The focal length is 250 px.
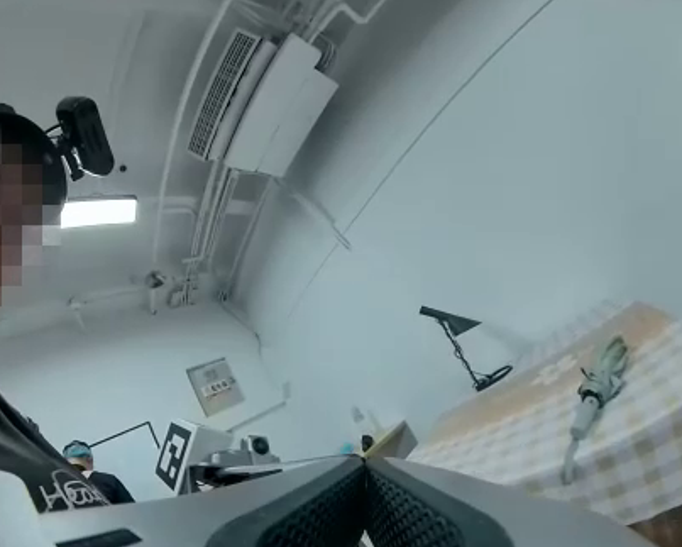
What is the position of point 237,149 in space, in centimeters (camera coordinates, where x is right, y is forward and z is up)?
(-67.2, 162.2, 82.3)

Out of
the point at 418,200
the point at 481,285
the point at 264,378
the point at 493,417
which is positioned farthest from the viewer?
the point at 264,378

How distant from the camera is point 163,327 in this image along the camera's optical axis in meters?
2.224

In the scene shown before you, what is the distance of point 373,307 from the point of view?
172.3 centimetres

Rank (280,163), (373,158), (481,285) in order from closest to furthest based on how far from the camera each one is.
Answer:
1. (481,285)
2. (373,158)
3. (280,163)

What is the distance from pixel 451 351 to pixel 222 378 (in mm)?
2068

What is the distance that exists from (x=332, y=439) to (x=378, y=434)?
0.667 meters

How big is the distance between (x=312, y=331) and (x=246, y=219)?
1247 millimetres

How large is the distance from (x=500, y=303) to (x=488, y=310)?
2.94 inches

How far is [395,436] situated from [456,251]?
52.85 inches

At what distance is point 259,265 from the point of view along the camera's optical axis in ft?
8.265

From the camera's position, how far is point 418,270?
1.497 meters

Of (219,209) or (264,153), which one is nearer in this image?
(264,153)

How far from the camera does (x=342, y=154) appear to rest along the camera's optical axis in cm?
183.1

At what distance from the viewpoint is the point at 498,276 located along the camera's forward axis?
1.202 meters

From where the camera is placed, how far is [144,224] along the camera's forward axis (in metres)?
1.897

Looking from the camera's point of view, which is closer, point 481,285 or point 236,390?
point 481,285

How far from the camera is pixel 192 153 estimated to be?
154.0 cm

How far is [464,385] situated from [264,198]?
2.181 metres

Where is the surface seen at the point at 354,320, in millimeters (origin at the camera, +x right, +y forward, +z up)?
(96, 1829, -341)

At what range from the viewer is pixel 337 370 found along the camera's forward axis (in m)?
1.965

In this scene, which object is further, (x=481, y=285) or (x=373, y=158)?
(x=373, y=158)

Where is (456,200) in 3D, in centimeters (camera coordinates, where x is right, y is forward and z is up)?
(62.1, 134.3, 42.1)
